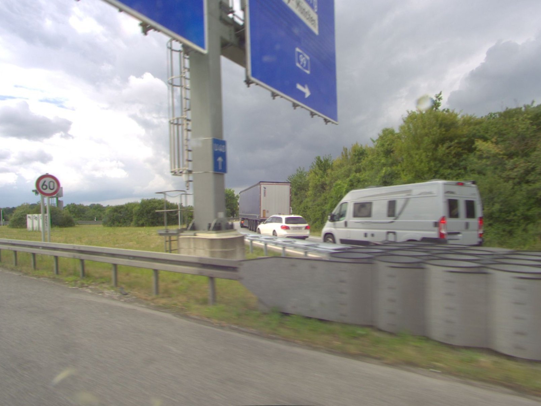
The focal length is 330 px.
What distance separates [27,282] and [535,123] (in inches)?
962

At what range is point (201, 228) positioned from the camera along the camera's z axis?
9.16m

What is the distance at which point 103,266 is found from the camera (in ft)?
31.1

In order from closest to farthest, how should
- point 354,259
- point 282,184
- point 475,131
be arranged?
point 354,259 → point 475,131 → point 282,184

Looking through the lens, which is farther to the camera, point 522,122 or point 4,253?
point 522,122

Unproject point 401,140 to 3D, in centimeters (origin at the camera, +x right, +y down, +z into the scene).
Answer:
(1082, -495, 2725)

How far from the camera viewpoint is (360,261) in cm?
407

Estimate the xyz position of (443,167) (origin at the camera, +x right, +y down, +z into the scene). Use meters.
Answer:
(10.96, -2.17, 20.91)

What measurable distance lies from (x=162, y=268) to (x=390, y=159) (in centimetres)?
2375

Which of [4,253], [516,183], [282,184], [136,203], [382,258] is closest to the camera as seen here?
[382,258]

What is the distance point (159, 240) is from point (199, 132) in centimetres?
1182

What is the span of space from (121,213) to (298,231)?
3514 centimetres

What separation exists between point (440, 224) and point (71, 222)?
54.9 meters

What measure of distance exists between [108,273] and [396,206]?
335 inches

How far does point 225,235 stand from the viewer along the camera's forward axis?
28.8 feet

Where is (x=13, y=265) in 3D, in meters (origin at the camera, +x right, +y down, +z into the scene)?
(-7.42, 1.74, 9.66)

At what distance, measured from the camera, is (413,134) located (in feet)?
71.2

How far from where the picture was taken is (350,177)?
3186cm

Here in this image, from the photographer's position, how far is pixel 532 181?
17776mm

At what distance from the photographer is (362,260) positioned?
4604 millimetres

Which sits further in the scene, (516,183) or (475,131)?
(475,131)

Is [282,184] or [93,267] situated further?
[282,184]

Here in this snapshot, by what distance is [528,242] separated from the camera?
14.6m
